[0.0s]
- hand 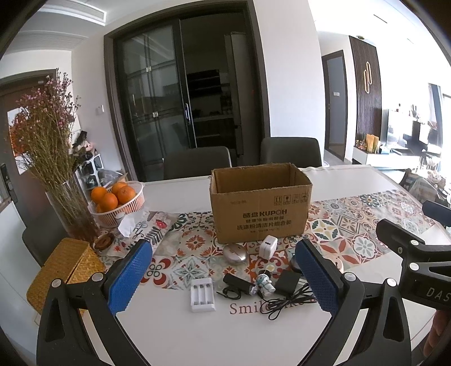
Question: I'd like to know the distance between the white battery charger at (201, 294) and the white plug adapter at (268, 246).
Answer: 175 millimeters.

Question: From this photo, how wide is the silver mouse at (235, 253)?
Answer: 57 millimeters.

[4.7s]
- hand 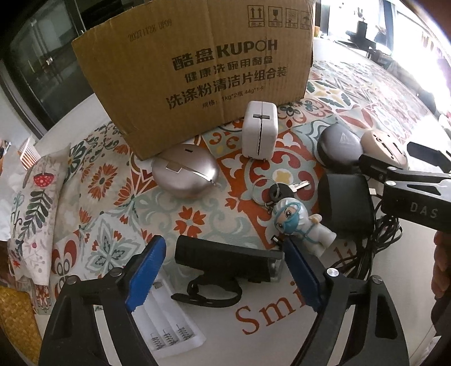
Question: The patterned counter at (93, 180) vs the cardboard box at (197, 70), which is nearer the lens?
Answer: The cardboard box.

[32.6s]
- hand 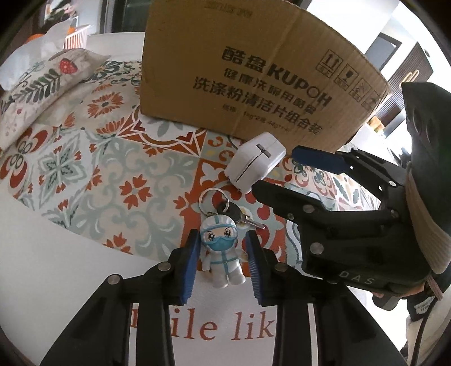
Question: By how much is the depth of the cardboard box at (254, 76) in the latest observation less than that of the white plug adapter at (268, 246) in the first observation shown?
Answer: 241 millimeters.

